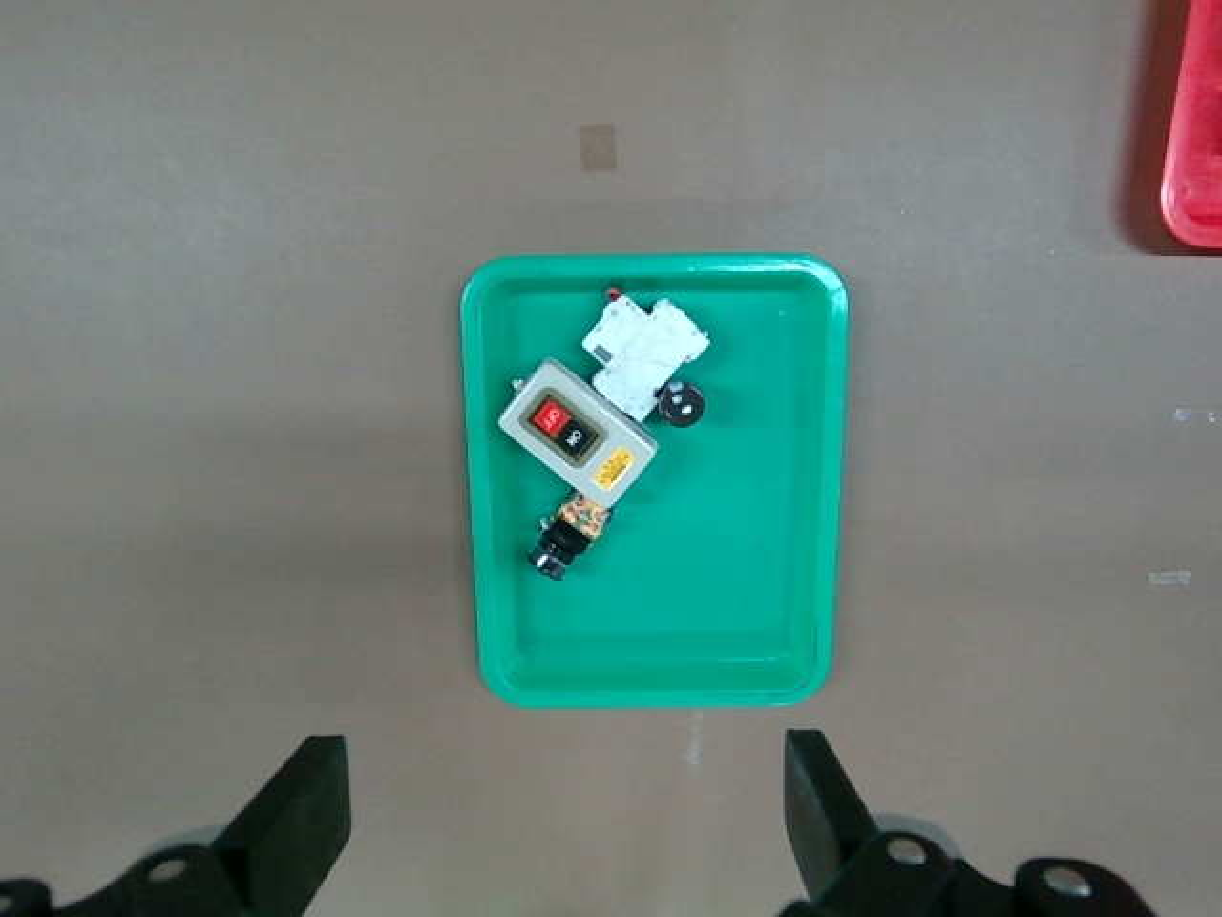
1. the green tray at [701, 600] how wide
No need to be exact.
26 cm
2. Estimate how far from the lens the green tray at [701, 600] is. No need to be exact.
58 cm, roughly.
